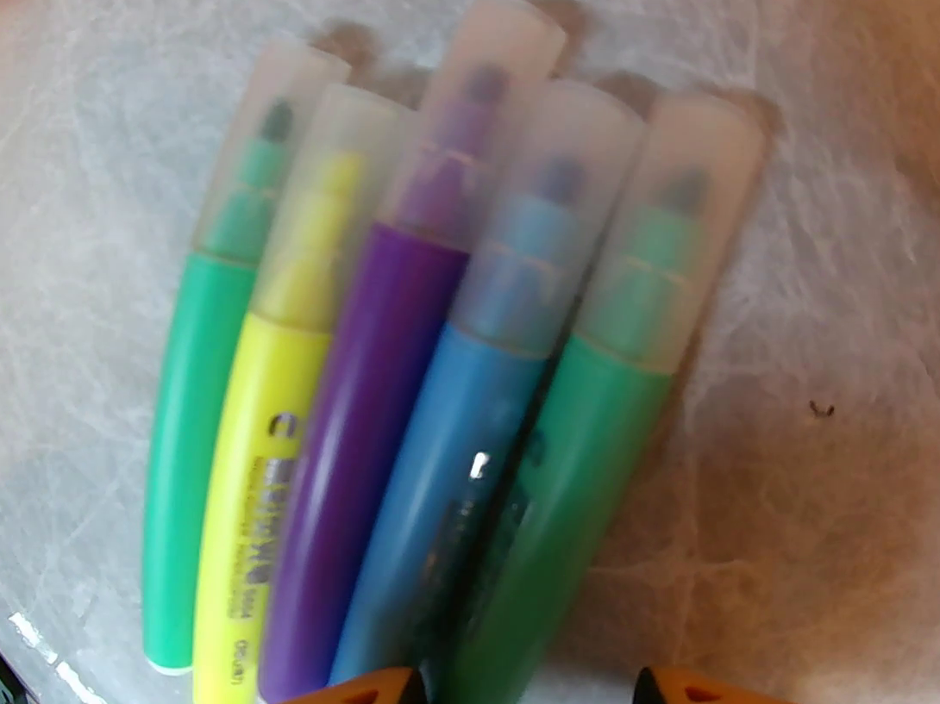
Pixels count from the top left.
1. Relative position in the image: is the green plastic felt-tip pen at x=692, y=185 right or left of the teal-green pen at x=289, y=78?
Right
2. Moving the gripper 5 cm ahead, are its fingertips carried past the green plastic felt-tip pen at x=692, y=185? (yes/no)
Yes
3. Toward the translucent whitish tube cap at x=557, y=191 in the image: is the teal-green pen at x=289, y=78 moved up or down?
Down
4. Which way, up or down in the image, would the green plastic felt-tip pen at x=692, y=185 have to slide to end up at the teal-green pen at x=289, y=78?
Up
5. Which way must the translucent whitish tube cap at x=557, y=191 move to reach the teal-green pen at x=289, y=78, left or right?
Left
